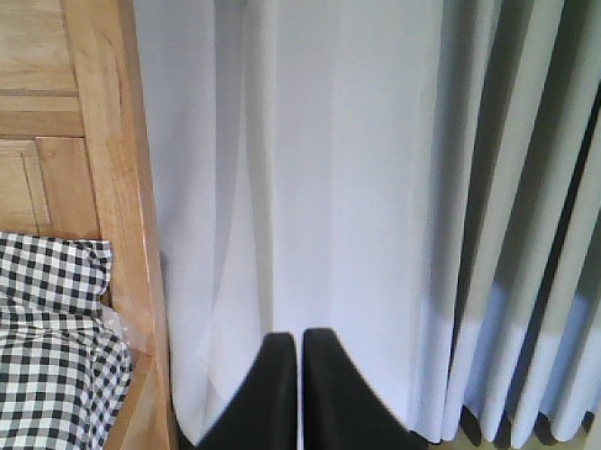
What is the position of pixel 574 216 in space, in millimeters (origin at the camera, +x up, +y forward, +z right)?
(14, 1001, 443)

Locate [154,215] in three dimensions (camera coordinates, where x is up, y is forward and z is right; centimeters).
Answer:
(1.4, 86.1, -20.5)

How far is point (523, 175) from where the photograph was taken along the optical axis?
1042 mm

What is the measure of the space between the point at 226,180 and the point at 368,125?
0.226 meters

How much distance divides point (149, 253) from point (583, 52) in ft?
2.250

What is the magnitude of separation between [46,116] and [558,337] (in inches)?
36.62

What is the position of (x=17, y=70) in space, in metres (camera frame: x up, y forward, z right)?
(0.183, 0.725, -0.334)

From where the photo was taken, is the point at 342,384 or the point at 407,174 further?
the point at 407,174

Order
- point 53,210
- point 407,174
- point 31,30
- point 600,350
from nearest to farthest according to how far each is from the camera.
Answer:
point 31,30 → point 53,210 → point 407,174 → point 600,350

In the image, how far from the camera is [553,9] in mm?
864

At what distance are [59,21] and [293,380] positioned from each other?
2.314ft

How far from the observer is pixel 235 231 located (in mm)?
930

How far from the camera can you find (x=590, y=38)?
88.6 cm

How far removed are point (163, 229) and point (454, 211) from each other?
468mm

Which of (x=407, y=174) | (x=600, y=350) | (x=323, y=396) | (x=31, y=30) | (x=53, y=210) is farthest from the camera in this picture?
(x=600, y=350)

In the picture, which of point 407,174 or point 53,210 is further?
point 407,174

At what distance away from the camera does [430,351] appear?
3.763 ft

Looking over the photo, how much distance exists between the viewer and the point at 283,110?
0.812 meters

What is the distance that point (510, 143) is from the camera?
3.131 feet

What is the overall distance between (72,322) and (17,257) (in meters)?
0.114

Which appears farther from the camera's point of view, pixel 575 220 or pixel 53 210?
pixel 575 220

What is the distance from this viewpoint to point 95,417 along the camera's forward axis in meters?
0.717

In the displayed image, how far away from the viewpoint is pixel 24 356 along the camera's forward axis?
683 millimetres
